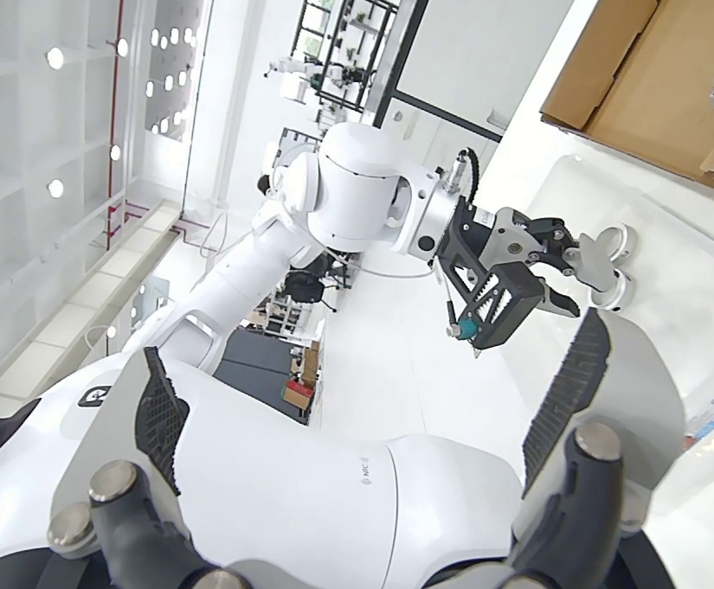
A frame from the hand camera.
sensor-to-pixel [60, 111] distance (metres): 5.56
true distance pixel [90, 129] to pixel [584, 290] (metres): 7.47
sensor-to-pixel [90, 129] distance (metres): 6.22
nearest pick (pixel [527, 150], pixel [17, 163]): pixel [527, 150]
